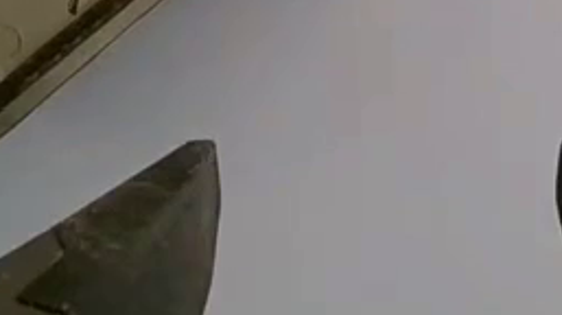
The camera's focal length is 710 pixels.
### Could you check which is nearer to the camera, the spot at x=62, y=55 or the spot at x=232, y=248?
spot at x=62, y=55

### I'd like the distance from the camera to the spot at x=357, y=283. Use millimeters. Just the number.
244

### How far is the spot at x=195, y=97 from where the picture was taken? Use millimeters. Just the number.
230

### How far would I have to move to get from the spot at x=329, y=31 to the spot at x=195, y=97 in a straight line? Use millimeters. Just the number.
52

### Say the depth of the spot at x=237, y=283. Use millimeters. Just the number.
232

